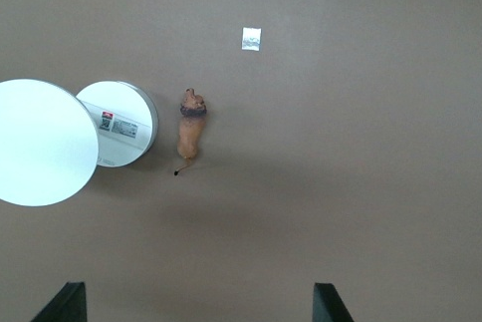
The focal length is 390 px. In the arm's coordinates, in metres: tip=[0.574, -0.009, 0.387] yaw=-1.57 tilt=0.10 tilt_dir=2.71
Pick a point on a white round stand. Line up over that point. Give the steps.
White round stand: at (123, 112)
Going straight down, the gripper lands at: (229, 139)
Offset right in the picture ≈ -0.141 m
Offset up in the picture ≈ 0.044 m
Picture right, in the arm's axes = (cos(yaw), sin(yaw)) = (cos(-1.57), sin(-1.57)) = (0.001, -1.000)
Picture up, in the arm's axes = (-sin(yaw), cos(yaw)) = (1.000, 0.001)
Move = offset right * picture right + offset up * picture up = -0.141 * (0.001, -1.000) + 0.044 * (1.000, 0.001) = (0.044, 0.141) m
New position = tip + move = (0.574, -0.009) + (0.044, 0.141) = (0.618, 0.132) m
Length of the move = sqrt(0.044^2 + 0.141^2) = 0.148 m
Lined up already (within 0.02 m)? 0.148 >= 0.02, so no
